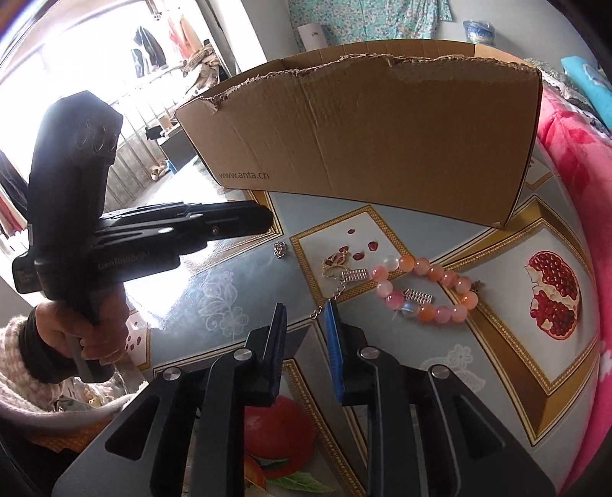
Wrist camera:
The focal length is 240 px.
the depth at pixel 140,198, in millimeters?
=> Pixel 140,198 sits about 1826 mm away.
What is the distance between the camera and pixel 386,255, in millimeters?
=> Estimated at 143 mm.
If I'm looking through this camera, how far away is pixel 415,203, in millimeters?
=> Somewhere near 150 mm.
